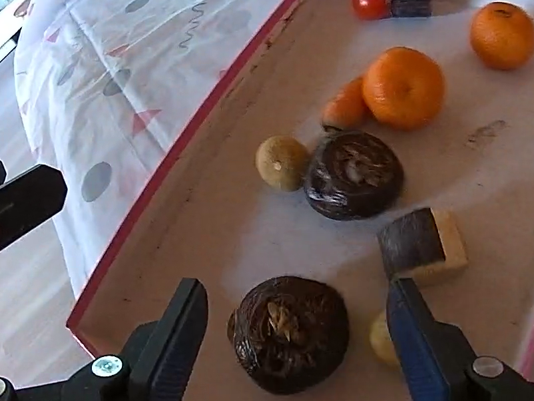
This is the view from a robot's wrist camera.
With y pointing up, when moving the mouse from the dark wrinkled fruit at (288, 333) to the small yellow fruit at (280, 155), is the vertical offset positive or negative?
positive
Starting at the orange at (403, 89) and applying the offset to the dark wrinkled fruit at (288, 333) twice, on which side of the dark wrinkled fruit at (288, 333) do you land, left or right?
left
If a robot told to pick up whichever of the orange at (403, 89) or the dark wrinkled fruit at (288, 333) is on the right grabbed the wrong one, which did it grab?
the dark wrinkled fruit
